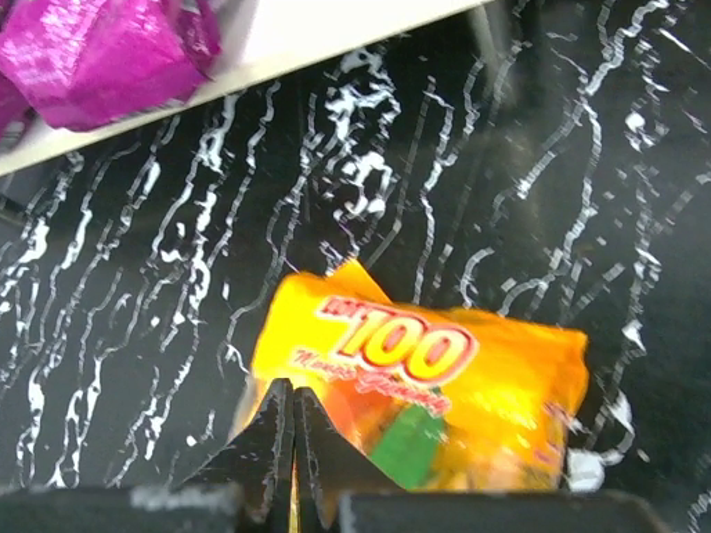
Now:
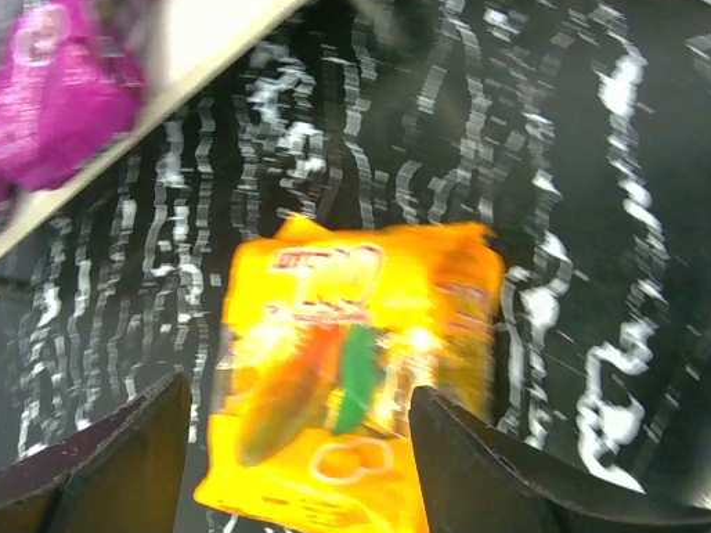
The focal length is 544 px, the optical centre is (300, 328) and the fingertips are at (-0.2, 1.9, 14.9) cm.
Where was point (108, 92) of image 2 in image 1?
[174, 53]
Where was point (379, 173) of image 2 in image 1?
[447, 246]
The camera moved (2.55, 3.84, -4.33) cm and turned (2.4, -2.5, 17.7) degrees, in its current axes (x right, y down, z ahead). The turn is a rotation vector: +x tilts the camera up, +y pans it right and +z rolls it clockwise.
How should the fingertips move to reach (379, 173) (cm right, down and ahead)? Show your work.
In image 1: (447, 246)
Lens distortion: small
Corrected for the turn = (447, 246) rotated by (-2.4, 2.5, -17.7) degrees = (443, 223)
Shift in x = 443 - 379 = 64 px
Pixels from centre = 443 - 300 = 143 px
Depth = (focal length × move right - pixels from centre × move ahead) / shift = (544 × 2.55 - 143 × (-4.33)) / 64 = (1387.2 - (-619.19)) / 64 = 2006.39 / 64 = 31.3 cm
Right of the camera = (x - centre x) × depth / focal length = (379 - 300) × 31.3 / 544 = 4.5 cm
Down from the camera = (y - centre y) × depth / focal length = (173 - 328) × 31.3 / 544 = -8.9 cm
From the fingertips = (right, down, depth) - fingertips = (4.5, -8.9, 31.3) - (-0.2, 1.9, 14.9) = (4.7, -10.8, 16.4) cm
Between the fingers? no
